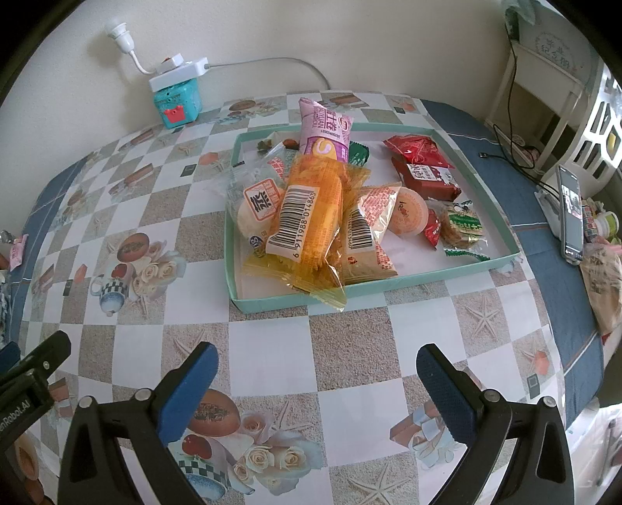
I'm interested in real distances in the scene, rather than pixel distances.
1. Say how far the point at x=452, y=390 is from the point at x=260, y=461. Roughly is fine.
~15 cm
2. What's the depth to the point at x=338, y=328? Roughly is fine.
~19 cm
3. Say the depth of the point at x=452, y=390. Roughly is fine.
~7 cm
